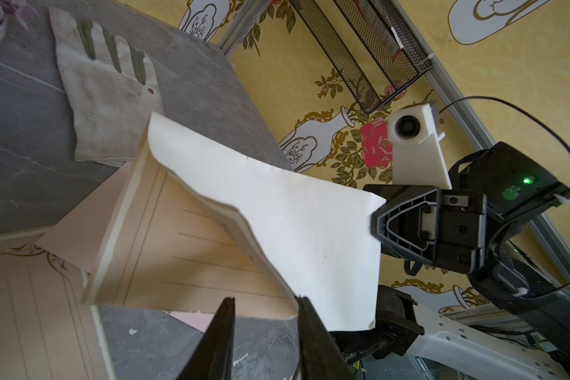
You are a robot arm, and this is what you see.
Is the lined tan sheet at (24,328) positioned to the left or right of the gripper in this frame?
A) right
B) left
B
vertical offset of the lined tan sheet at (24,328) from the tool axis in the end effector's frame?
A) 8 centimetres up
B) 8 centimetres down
B
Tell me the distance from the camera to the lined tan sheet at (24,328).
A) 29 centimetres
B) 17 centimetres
B
